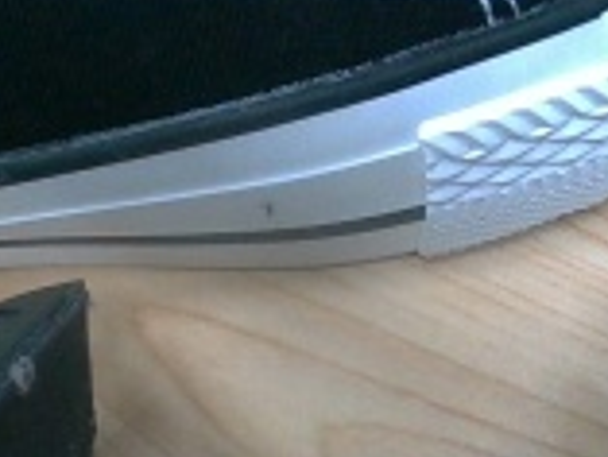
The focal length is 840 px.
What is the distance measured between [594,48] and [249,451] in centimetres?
6.1

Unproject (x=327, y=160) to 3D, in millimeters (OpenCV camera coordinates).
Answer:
(3, -7, 94)

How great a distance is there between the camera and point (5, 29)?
0.265 feet

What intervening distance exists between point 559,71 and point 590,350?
39mm

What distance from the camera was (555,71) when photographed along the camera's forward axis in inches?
3.65

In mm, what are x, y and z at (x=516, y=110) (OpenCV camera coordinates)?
(23, -13, 93)

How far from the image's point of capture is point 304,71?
90 mm

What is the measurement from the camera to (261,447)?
0.10 metres

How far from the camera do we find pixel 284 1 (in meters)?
0.09

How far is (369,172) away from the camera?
0.10 meters

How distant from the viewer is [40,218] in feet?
0.31

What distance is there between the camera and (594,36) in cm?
9.1

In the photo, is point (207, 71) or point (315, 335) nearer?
point (207, 71)

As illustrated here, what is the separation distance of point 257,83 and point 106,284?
4.1 centimetres

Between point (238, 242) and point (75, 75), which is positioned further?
point (238, 242)

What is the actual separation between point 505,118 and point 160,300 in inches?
2.02

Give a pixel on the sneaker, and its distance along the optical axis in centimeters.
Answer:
(56, 91), 8.5 centimeters
